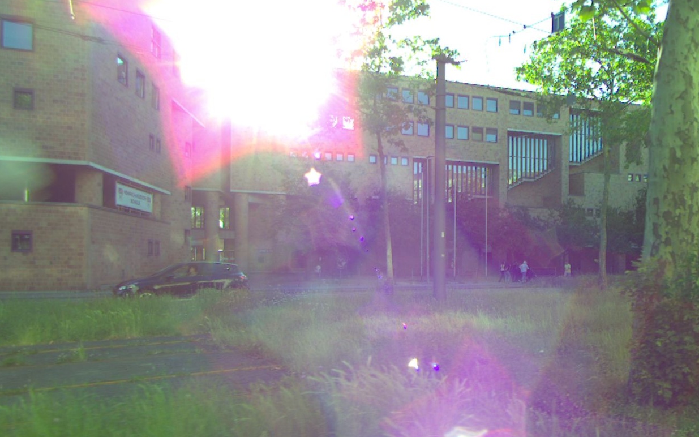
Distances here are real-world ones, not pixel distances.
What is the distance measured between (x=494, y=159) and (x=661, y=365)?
61.6m

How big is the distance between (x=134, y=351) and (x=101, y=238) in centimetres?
2396

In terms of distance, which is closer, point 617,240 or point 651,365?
point 651,365

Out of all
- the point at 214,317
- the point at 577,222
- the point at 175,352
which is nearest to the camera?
the point at 175,352

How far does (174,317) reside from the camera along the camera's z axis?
11.9 metres

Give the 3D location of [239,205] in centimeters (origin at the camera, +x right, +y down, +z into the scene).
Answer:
(-1075, -120, 5529)

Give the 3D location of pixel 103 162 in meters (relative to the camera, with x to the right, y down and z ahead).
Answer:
(-13.10, -2.81, 30.54)

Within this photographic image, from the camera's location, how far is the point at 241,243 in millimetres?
55089

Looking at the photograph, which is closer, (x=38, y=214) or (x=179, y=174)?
(x=38, y=214)

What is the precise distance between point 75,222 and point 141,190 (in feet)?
26.9

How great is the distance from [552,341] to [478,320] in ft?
8.03

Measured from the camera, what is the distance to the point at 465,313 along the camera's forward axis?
42.8 ft

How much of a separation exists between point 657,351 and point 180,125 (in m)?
43.5

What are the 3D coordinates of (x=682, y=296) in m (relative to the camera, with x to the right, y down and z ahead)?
(2.59, 0.58, 4.20)

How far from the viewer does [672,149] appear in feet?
15.2

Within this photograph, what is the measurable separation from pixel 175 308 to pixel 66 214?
18.5 metres

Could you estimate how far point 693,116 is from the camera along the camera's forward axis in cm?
465

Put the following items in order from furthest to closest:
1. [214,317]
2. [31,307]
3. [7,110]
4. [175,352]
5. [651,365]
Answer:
[7,110], [31,307], [214,317], [175,352], [651,365]

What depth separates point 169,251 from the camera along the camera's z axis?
42.8 metres

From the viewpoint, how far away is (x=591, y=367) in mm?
6146

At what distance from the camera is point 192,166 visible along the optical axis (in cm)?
5406

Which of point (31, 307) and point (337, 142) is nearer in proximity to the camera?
point (31, 307)

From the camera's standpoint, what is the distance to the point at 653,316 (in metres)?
4.31
